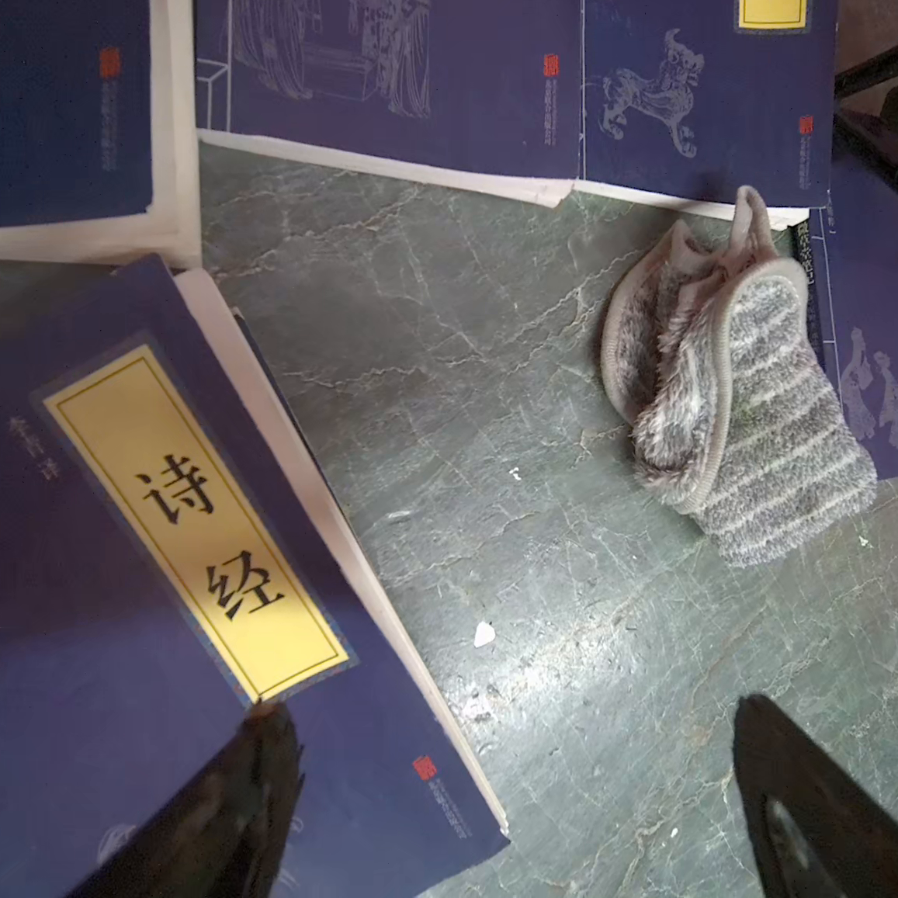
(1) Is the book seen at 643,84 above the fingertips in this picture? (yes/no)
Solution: yes
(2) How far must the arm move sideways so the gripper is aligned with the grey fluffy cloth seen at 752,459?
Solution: 9.1 centimetres right
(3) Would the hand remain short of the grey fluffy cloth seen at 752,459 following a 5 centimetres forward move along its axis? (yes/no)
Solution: yes
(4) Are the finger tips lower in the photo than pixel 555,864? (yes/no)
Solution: no
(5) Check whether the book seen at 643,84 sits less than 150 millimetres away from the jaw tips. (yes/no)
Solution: no
